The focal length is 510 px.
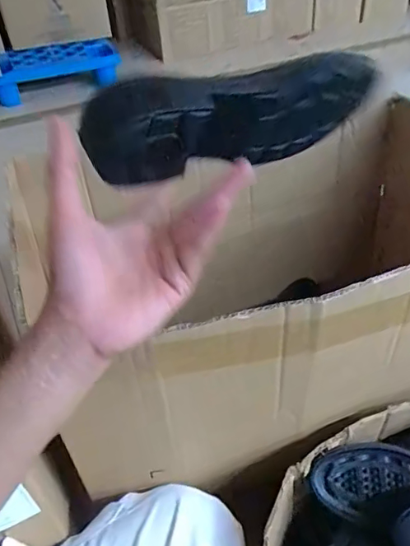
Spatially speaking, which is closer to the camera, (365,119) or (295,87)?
(295,87)

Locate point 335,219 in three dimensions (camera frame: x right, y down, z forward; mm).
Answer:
(231, -92, 902)

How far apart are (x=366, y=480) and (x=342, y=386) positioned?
0.108 meters

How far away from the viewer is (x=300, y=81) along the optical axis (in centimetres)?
38.1

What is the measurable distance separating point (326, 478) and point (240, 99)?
39.9 cm

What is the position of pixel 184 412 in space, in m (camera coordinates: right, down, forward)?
(-0.021, 0.146, 0.518)

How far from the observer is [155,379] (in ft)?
1.545

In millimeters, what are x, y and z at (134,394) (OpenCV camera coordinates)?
(-67, 117, 479)

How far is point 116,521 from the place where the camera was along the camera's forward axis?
51.8cm

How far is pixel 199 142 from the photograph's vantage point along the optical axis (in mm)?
379

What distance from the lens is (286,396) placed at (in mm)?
529

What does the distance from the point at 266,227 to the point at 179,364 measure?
1.537 ft

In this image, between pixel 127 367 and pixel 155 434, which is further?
pixel 155 434

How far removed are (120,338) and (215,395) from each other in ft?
0.793

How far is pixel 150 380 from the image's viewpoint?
0.469 metres

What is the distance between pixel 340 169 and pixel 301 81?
1.538 feet

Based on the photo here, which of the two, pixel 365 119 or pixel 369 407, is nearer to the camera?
pixel 369 407

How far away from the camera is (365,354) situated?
53.6 centimetres

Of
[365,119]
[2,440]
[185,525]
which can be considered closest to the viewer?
[2,440]

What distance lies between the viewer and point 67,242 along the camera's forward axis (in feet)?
0.975

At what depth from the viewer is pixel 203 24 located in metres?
2.483

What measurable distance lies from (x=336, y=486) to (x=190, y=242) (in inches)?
14.96

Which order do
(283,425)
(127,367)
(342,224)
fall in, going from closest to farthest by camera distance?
(127,367) < (283,425) < (342,224)
